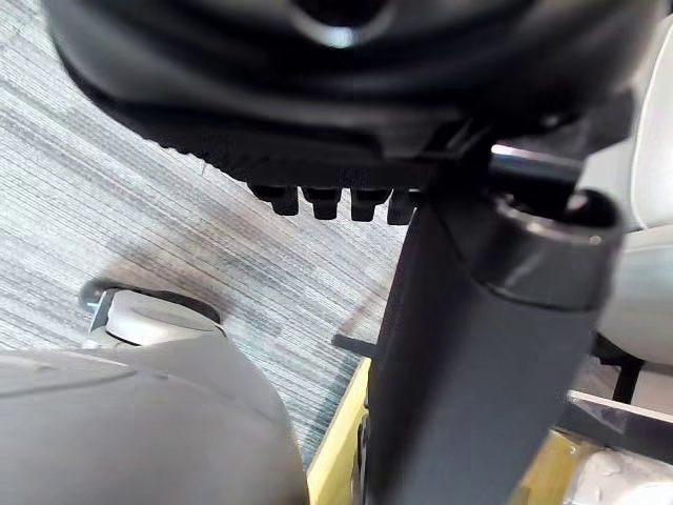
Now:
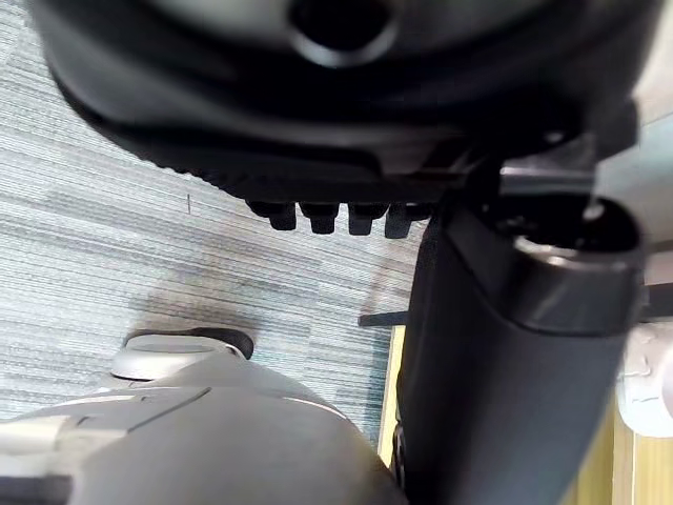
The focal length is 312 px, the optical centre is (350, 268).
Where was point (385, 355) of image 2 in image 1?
[347, 381]
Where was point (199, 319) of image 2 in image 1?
[172, 282]
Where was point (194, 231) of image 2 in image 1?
[199, 195]
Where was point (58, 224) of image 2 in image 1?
[67, 141]
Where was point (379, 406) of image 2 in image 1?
[323, 432]
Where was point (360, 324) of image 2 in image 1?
[333, 342]
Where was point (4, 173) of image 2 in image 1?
[35, 75]
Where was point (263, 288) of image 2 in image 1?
[248, 274]
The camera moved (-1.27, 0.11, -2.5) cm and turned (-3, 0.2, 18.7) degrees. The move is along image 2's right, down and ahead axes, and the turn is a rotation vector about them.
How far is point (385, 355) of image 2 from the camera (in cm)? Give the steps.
Same point in image 1: (347, 381)
Lens distortion: small
Corrected for the turn = (347, 381) rotated by (3, -0.2, -18.7) degrees = (379, 358)
Disparity in x = 379 - 385 = -6 px, too small to triangulate
Depth: about 62.4 cm
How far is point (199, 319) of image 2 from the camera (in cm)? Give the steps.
Same point in image 1: (172, 282)
Lens distortion: small
Corrected for the turn = (172, 282) rotated by (3, -0.2, -18.7) degrees = (183, 322)
Disparity in x = 183 - 199 = -16 px
Pixels from centre = 183 - 350 = -167 px
Depth = (focal length * move right - pixels from centre * move ahead) / disparity = (312 * (-1.27) - (-167) * (-2.5)) / (-16) = (-396.24 - 417.5) / (-16) = -813.74 / (-16) = 50.9 cm
